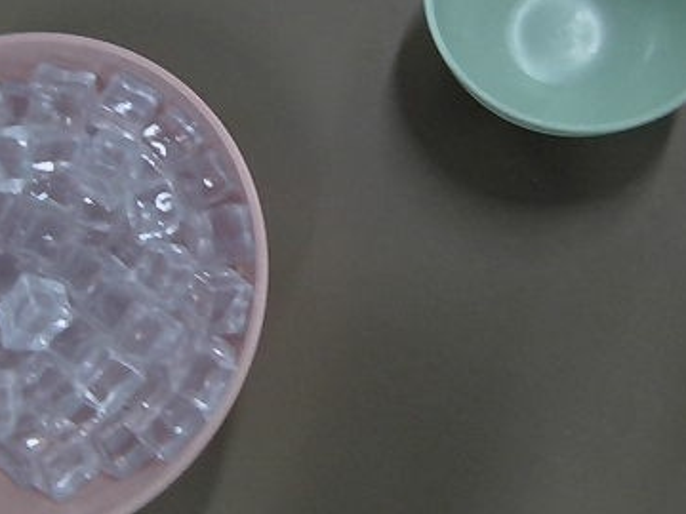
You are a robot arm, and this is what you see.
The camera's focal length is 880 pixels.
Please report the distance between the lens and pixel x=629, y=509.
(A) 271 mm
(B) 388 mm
B

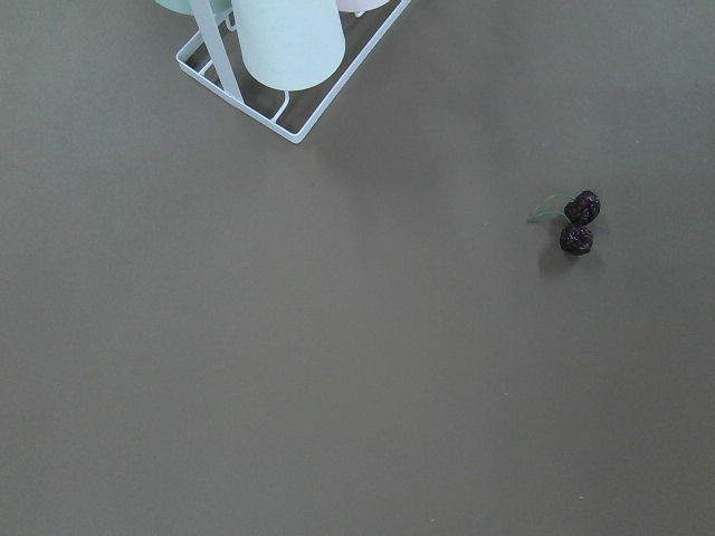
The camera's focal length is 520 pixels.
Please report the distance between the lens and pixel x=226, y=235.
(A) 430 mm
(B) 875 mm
A

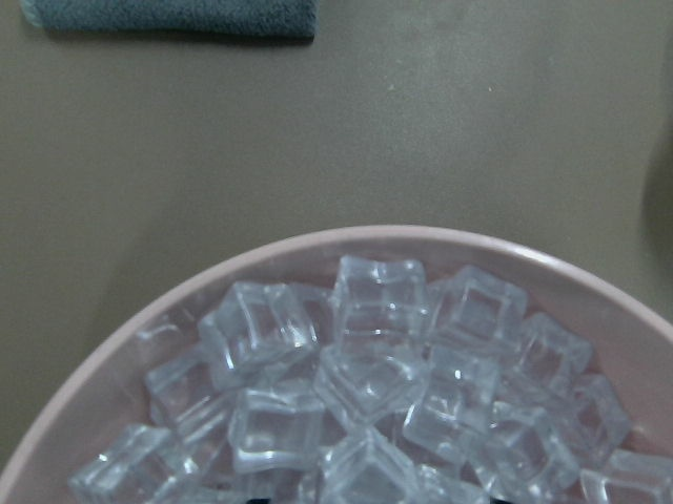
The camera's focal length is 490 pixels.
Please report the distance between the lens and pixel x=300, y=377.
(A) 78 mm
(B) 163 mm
B

